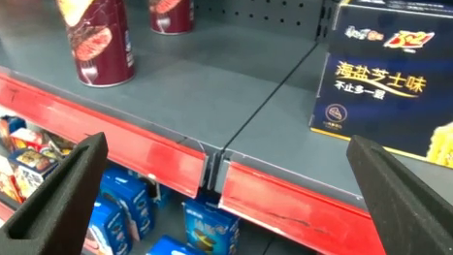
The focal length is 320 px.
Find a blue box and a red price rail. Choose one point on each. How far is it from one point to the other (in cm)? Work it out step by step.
Blue box: at (423, 86), depth: about 23.7 cm
Red price rail: at (287, 205), depth: about 25.3 cm
Gap across the image: about 13.4 cm
Depth gap = 25.3 - 23.7 = 1.6 cm
Total distance = sqrt(gap across the image^2 + depth gap^2) = sqrt(13.4^2 + 1.6^2) = 13.5 cm
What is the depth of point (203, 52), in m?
0.434
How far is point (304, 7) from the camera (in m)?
0.454
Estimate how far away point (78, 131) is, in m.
0.342
